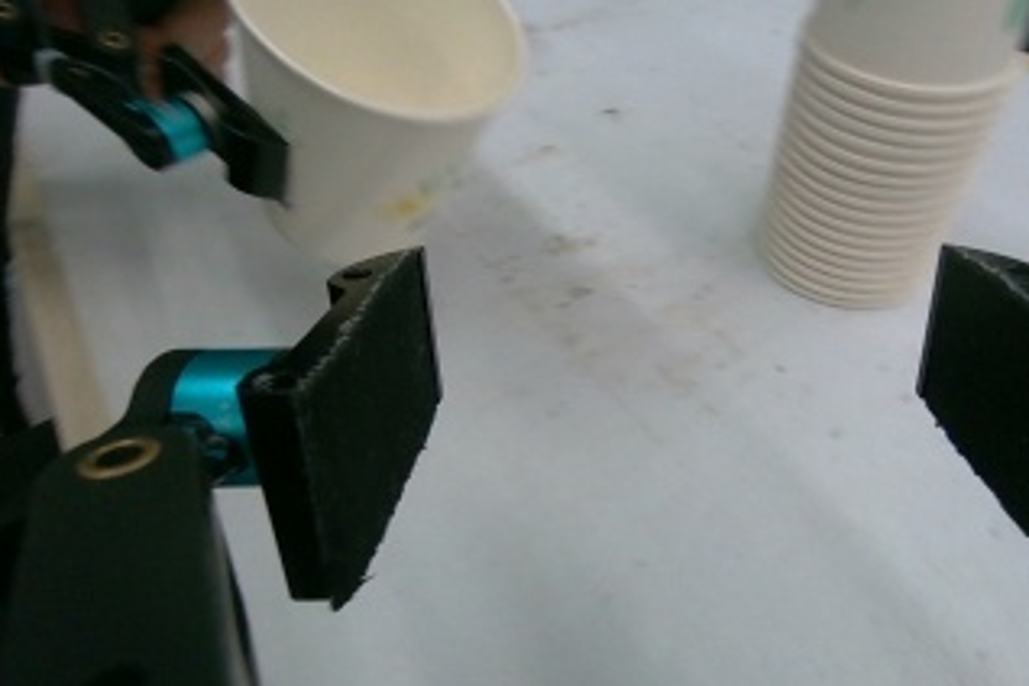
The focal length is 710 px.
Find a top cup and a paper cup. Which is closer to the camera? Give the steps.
Top cup: at (927, 8), depth ≈ 19.9 cm
Paper cup: at (383, 37), depth ≈ 21.9 cm
Depths: 19.9 < 21.9
Closer: top cup
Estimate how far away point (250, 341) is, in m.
0.258
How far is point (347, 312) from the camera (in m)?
0.087
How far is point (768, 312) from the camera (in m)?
0.276
